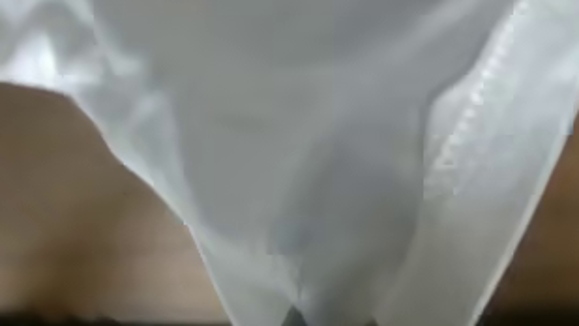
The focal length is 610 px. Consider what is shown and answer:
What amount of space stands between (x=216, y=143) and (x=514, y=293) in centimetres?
14.2

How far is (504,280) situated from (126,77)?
7.30 inches

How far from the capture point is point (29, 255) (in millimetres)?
448

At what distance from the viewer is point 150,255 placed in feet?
1.224

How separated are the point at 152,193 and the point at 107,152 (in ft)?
0.110

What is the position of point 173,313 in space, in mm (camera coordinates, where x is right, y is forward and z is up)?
(-71, 394, -93)

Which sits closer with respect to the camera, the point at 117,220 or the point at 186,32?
the point at 186,32

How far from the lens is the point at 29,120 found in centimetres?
36.2

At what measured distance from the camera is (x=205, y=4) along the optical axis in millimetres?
250

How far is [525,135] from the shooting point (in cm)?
21.3

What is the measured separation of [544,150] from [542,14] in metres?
0.051

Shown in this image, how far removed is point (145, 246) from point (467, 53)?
0.237 metres

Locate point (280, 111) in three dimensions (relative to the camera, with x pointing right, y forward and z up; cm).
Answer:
(-0.3, 24.9, 2.1)

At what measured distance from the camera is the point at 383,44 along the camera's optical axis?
21.9cm

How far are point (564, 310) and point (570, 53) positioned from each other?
11.4 cm

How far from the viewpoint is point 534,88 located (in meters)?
0.202

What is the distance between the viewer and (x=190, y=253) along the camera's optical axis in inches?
13.88

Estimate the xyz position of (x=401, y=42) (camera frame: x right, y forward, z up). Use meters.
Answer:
(0.041, 0.215, 0.044)

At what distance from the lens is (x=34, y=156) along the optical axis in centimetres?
37.8
